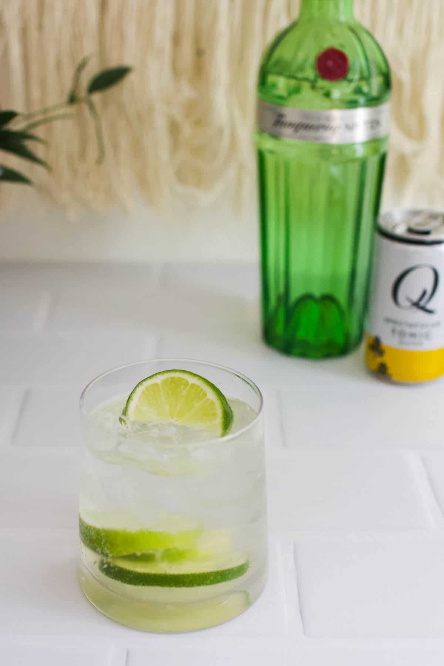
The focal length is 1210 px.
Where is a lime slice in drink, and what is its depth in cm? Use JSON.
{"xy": [175, 571], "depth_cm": 52.3}
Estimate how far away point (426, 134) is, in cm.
86.6
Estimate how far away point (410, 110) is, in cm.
86.5
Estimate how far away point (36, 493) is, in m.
0.63
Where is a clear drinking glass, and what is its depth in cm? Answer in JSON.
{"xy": [171, 507], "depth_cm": 52.2}
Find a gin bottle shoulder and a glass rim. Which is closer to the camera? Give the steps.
Gin bottle shoulder: at (303, 67), depth ≈ 72.2 cm
Glass rim: at (185, 361), depth ≈ 57.8 cm
Comparison: 57.8 < 72.2
Closer: glass rim
